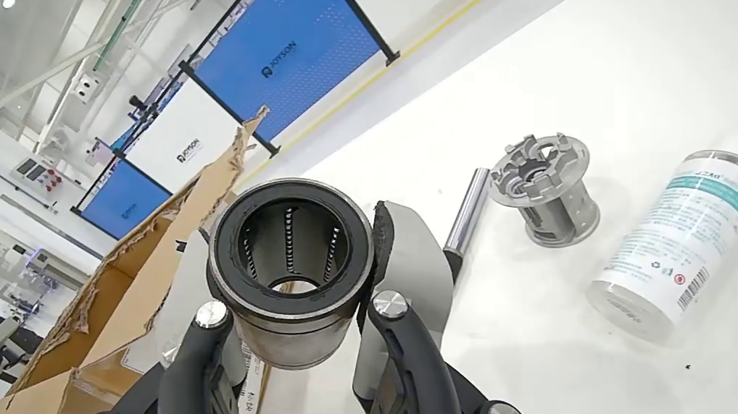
Which side, right or left, should the arm veer to avoid clipping the white bottle located at (646, 289)? Format: JSON
Answer: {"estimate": "left"}
Would it be a mistake to describe the white bottle located at (646, 289) as being to the right of the cylindrical bearing located at (291, 250) in this photo? Format: JSON
Answer: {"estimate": "no"}
